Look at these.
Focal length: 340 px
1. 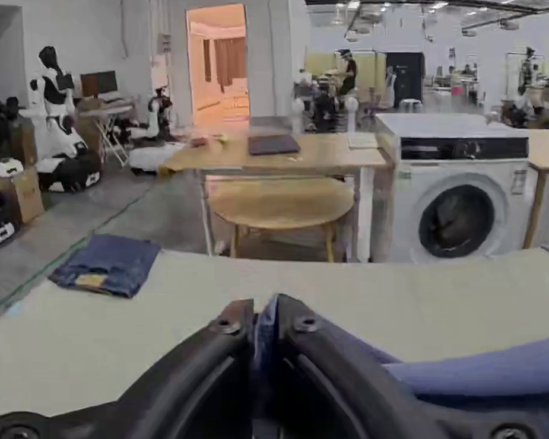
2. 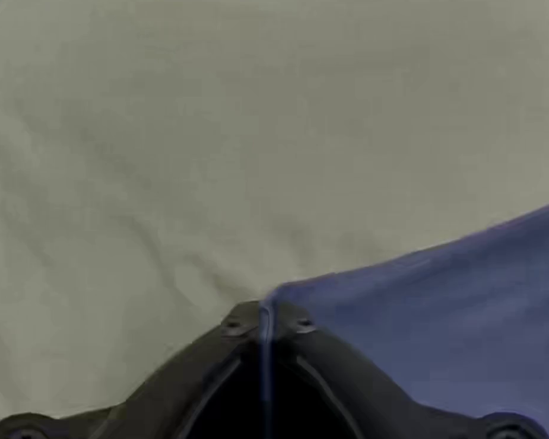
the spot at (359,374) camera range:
3 in
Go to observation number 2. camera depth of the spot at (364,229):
7 in
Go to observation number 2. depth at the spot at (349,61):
9 in
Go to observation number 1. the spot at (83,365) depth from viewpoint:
23 in
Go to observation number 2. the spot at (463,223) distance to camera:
7 in
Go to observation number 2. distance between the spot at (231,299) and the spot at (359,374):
4 in
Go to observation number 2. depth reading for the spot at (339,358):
3 in
